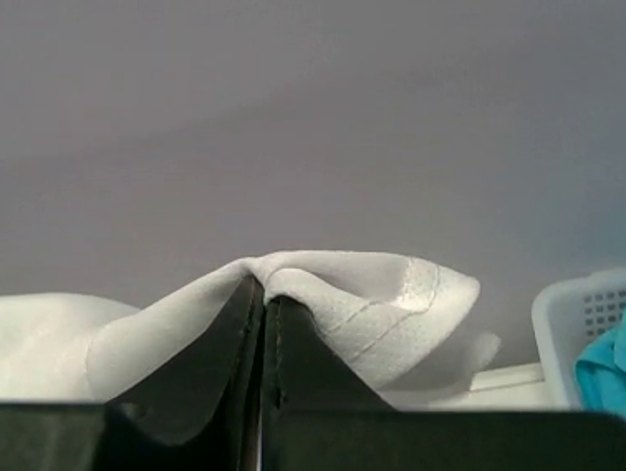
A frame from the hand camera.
Could you estimate how far point (386, 208) is from the camera (centimetres)? No need to be exact.
Approximately 55 cm.
Estimate the camera's range to point (585, 266). In centimetres, please. No need to be exact.
Somewhere near 60 cm.
So how far away from us is point (337, 95) in this picture (centimetres)? No need to be exact.
It's roughly 47 cm from the lens.
the camera and point (270, 103) less than 110 cm apart? Reply YES or NO.
YES
